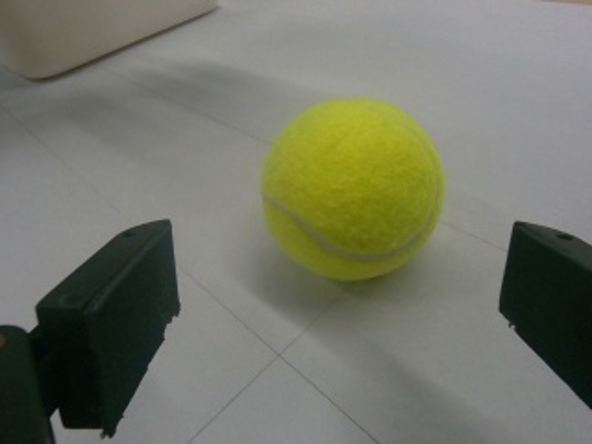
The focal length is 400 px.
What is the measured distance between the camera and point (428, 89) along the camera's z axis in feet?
0.879

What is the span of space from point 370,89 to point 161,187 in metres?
0.156

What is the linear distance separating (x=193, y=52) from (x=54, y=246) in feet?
0.816

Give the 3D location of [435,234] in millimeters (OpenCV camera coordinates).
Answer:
(61, 5, 175)

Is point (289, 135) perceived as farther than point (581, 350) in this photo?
Yes

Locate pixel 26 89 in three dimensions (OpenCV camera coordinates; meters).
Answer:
(-0.245, -0.120, 0.366)

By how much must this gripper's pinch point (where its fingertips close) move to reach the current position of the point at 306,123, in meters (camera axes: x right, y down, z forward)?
(-0.007, -0.039, 0.022)

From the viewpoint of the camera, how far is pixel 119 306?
0.234 feet

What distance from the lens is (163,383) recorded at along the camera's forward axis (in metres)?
0.142

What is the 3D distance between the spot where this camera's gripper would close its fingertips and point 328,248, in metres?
0.018

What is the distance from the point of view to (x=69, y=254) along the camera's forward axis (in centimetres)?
19.9

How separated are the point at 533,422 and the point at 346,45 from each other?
0.311 meters

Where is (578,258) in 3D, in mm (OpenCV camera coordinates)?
(53, 7, 74)

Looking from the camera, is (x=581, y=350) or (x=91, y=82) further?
(x=91, y=82)

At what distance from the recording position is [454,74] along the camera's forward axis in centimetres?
27.8

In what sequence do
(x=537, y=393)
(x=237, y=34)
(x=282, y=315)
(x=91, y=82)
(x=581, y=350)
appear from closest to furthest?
(x=581, y=350), (x=537, y=393), (x=282, y=315), (x=91, y=82), (x=237, y=34)

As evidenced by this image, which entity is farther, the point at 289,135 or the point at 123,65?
the point at 123,65

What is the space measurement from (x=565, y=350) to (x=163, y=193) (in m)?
0.199

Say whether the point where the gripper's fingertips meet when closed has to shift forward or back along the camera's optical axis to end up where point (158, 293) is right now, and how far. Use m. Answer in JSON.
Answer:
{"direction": "back", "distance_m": 0.025}

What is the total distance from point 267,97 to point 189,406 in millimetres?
221

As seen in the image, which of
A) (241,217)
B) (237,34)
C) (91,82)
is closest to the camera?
(241,217)

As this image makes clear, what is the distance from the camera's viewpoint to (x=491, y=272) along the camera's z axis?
157 millimetres

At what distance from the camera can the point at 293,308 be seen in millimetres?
157

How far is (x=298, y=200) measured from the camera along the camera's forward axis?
128 millimetres

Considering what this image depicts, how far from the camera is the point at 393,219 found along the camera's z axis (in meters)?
0.124

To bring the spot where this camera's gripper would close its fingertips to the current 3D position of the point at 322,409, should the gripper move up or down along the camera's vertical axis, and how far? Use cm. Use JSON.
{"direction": "down", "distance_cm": 5.3}

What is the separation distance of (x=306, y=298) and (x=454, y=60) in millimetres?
232
